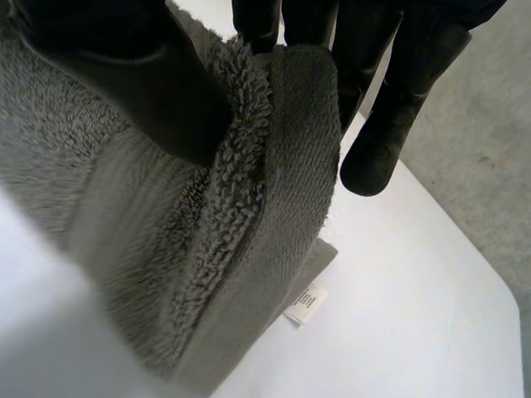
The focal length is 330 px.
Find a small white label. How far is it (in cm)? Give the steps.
Pixel: (307, 306)
Edge pixels: (299, 297), (315, 312)
Size in pixels = √((315 − 299)² + (312 − 297)²) = 22 px
True size ≈ 1.8 cm
Distance = focal length × true size ÷ size in pixels = 330 × 1.8 ÷ 22 = 27.0 cm
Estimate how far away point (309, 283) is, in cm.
27.1
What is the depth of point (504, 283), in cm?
58.0
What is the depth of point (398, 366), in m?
0.29
